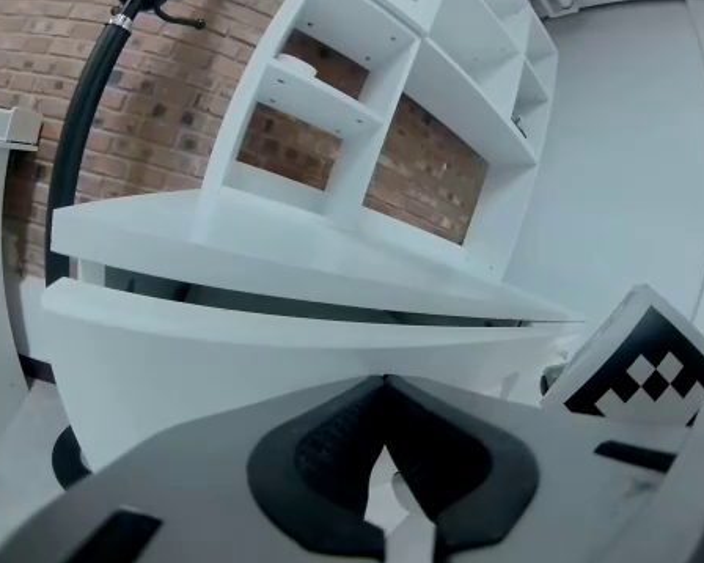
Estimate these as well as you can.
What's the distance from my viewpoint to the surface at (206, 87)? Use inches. Somewhere near 19.4 inches.
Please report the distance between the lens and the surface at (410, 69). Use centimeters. The surface at (410, 69) sits about 52.7 centimeters away.
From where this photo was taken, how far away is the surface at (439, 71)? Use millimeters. The camera is 485 millimeters from the surface at (439, 71).
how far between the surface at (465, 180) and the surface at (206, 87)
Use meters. Looks like 1.079 meters.
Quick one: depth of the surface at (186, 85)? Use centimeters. The depth is 46.9 centimeters.
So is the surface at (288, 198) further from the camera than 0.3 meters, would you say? Yes.
